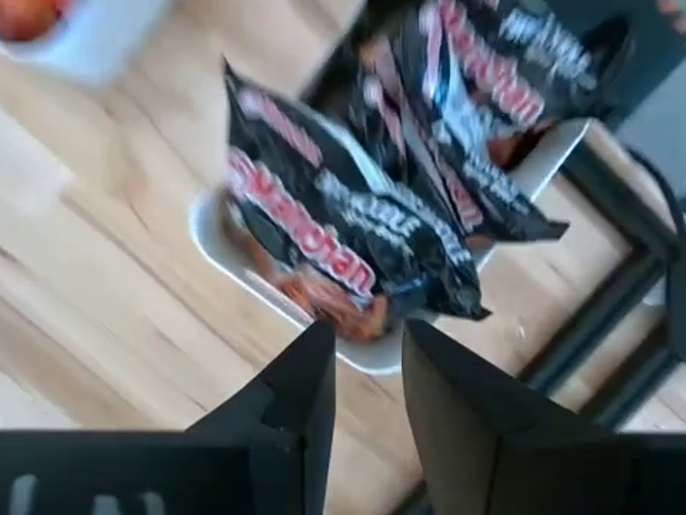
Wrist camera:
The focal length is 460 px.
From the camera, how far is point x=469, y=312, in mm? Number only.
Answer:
244
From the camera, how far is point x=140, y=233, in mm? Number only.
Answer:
304
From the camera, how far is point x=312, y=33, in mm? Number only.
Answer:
305
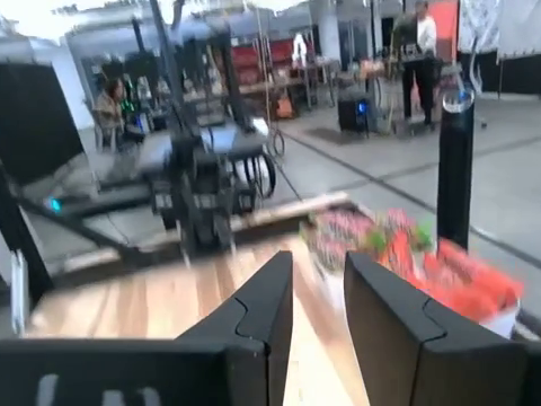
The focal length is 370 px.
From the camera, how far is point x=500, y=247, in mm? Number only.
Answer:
2178
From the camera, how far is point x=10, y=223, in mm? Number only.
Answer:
737
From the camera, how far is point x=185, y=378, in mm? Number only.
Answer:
35
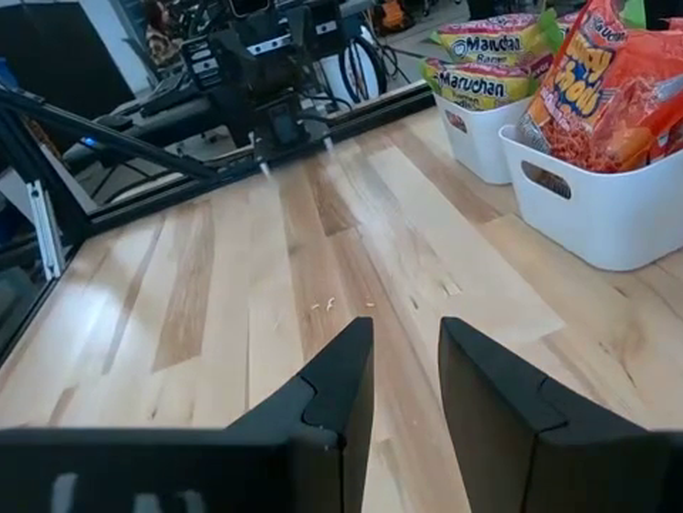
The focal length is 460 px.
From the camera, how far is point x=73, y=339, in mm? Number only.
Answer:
480
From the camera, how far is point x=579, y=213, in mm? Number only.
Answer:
307
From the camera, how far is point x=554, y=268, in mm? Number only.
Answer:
337
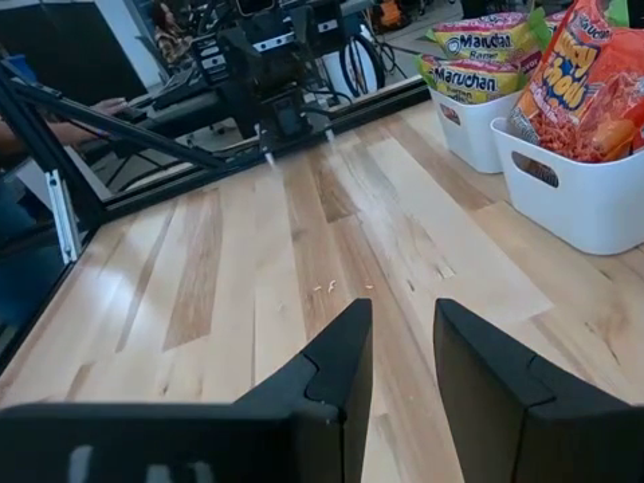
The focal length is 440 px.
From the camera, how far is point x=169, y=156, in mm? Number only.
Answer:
796
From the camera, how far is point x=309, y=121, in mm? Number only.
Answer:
734
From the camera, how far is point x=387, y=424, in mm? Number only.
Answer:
258
